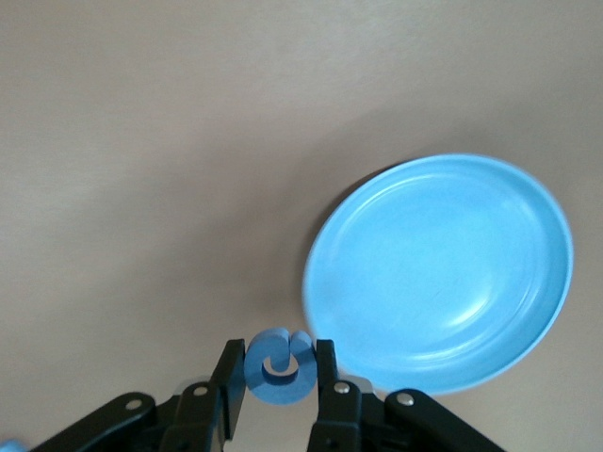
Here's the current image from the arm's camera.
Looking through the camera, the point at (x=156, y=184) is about twenty-six centimetres away.
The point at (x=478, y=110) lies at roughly twenty-five centimetres from the camera.
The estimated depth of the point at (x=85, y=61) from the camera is twenty-four centimetres.
